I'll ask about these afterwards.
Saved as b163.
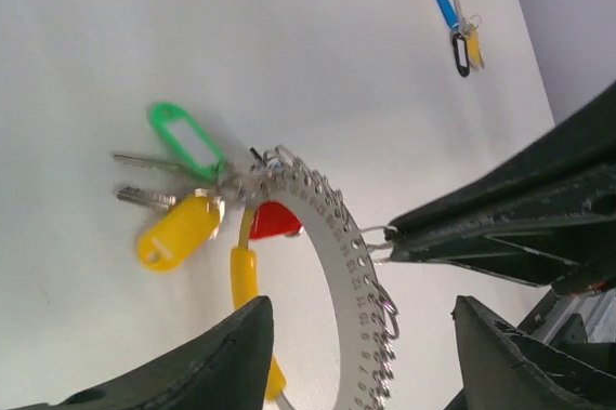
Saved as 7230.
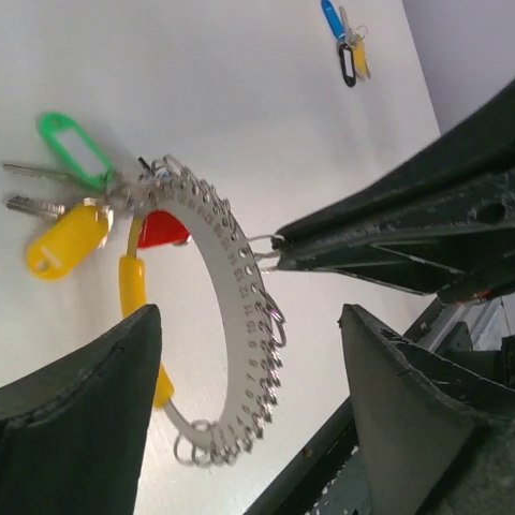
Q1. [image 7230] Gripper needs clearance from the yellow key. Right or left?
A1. right

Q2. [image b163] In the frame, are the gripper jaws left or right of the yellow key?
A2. right

